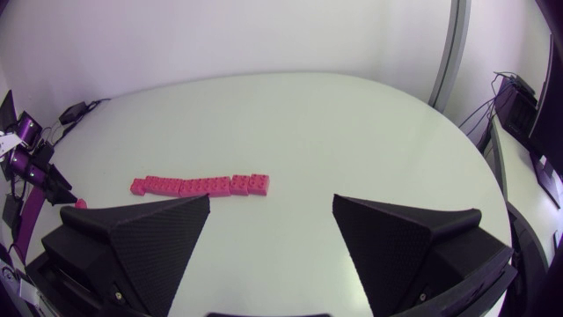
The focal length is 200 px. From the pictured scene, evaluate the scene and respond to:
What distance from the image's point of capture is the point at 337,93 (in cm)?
58.1

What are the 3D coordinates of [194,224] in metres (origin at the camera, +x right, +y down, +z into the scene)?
(-0.040, 0.039, 0.091)

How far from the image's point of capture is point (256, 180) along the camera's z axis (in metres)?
0.339

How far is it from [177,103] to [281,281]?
0.611 metres

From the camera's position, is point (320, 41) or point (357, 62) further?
point (357, 62)

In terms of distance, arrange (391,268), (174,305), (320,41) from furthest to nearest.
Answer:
1. (320,41)
2. (174,305)
3. (391,268)

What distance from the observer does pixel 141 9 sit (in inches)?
19.79

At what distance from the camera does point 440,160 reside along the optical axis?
35.7cm

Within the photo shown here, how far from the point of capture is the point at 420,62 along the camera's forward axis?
0.630 meters

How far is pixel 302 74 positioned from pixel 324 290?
0.673 metres

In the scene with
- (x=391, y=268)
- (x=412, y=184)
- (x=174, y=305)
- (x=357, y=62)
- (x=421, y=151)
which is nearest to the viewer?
(x=391, y=268)

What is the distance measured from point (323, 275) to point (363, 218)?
0.692ft

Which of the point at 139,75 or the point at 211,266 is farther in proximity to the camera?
the point at 139,75

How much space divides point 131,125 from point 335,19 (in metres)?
0.783

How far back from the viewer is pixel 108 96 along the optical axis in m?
0.768

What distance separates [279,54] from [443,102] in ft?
2.007

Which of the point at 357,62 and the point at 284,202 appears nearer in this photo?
the point at 284,202

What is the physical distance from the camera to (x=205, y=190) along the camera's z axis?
328 mm

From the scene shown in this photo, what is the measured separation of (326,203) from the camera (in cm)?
31.7

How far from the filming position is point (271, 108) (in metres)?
0.535

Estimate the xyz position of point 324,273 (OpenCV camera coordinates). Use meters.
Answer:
(0.069, 0.173, 0.233)

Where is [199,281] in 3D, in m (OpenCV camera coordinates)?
(-0.108, 0.192, 0.229)

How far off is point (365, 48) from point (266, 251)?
730mm
